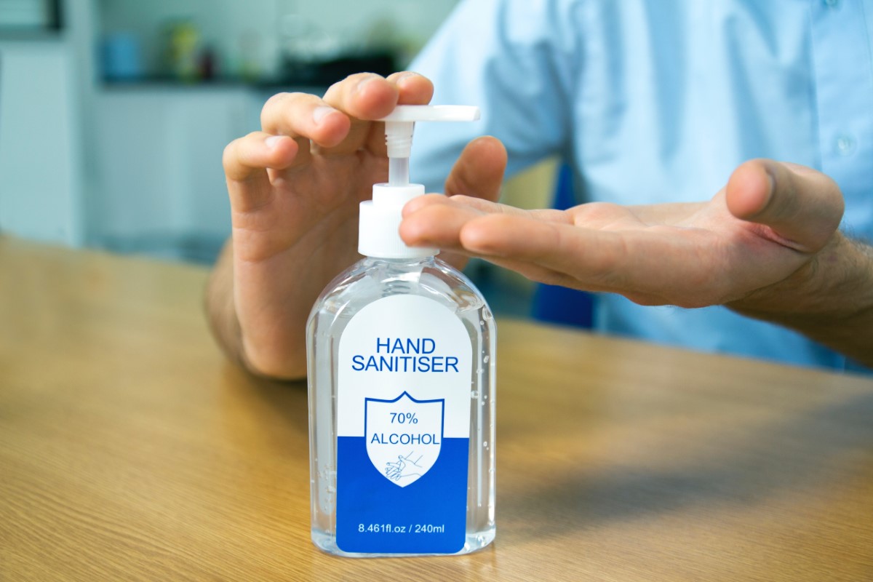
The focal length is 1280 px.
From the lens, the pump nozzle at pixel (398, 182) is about forty-eight centimetres away.
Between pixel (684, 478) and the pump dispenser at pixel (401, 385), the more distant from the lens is pixel (684, 478).
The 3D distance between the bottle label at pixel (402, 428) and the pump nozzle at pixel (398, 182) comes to nine centimetres.
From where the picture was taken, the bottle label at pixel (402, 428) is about forty-seven centimetres away.
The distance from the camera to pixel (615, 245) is forty-five centimetres.
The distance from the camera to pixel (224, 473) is fifty-six centimetres.
